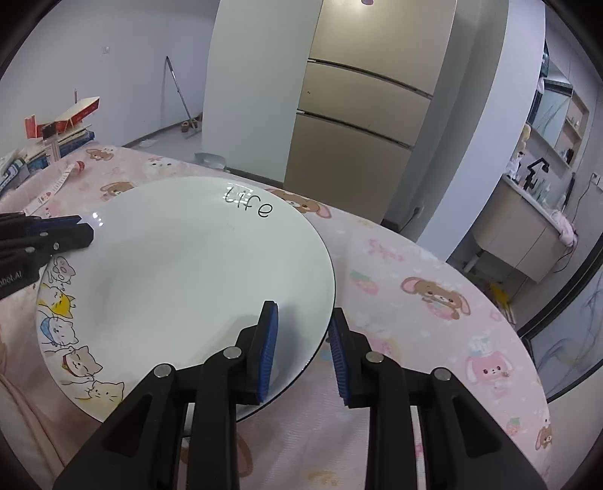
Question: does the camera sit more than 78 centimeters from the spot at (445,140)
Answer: yes

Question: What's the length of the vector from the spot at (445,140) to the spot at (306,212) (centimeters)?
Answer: 131.0 centimeters

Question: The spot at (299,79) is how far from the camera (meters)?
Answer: 1.187 meters

